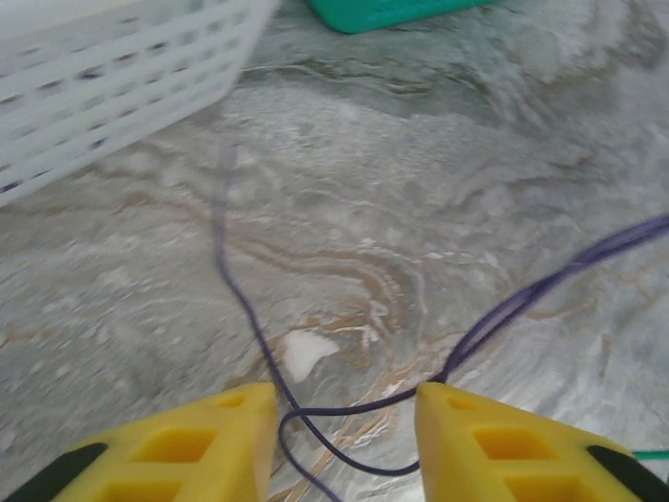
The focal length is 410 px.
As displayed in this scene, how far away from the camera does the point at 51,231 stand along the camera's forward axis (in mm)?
150

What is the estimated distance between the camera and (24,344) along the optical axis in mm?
133

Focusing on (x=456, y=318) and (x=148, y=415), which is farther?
(x=456, y=318)

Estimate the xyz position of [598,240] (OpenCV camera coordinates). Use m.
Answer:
(0.146, -0.007, 0.230)

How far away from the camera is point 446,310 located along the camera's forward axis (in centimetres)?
18.4

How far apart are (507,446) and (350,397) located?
9.1 cm

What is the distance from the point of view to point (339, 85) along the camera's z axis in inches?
8.69

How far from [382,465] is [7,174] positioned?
0.520 feet

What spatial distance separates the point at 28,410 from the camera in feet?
0.416

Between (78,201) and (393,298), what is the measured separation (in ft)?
0.433

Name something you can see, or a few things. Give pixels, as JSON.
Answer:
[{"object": "purple cable", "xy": [345, 411]}]

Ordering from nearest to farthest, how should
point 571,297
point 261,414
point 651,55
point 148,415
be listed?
point 261,414 → point 148,415 → point 571,297 → point 651,55

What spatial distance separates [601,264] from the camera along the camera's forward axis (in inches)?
8.76

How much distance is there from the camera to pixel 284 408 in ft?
0.486

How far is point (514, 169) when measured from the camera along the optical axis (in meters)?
0.233

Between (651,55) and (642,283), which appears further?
(651,55)

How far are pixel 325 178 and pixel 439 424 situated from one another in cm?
13.9

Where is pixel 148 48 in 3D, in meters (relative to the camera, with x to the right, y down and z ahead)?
(-0.054, -0.057, 0.114)
